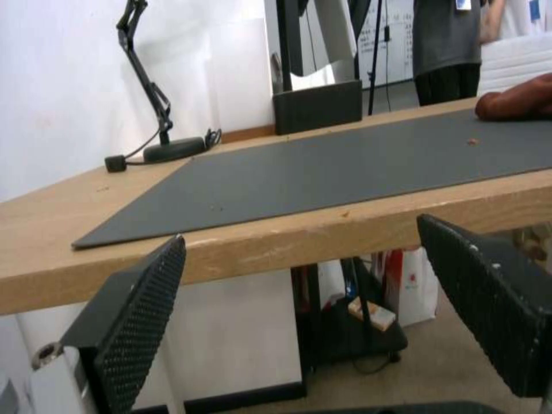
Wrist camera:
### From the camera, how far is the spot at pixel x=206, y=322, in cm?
94.6 centimetres

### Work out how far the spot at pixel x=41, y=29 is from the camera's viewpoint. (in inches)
29.7 inches

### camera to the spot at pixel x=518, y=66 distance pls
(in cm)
150.3 centimetres

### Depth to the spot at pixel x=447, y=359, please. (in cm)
104.1 centimetres

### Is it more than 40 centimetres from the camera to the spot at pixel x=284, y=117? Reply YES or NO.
YES

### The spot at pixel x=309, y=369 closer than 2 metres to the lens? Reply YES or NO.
YES

